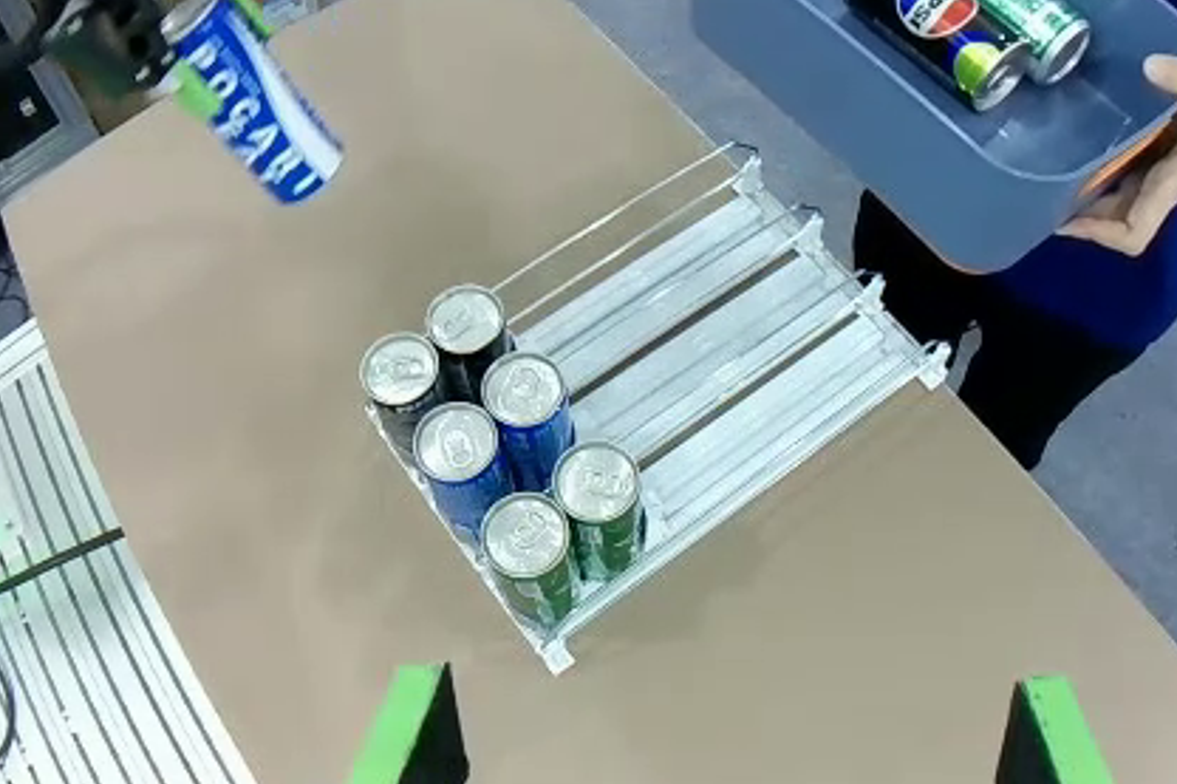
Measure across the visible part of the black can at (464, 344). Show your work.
Physical span ≈ 4.4 cm
Edge pixels: (440, 352), (504, 331)
Apparent span = √((504 - 440)² + (352 - 331)²) = 67 px
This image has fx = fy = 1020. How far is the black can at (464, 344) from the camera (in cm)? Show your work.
Distance = focal length · physical span / apparent span = 1020 · 4.4 / 67 = 67.0 cm
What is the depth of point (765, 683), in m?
0.688
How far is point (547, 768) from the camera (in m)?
0.655
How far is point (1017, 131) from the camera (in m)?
0.581
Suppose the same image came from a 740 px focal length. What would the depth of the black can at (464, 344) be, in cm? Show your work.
Distance = focal length · physical span / apparent span = 740 · 4.4 / 67 = 48.6 cm
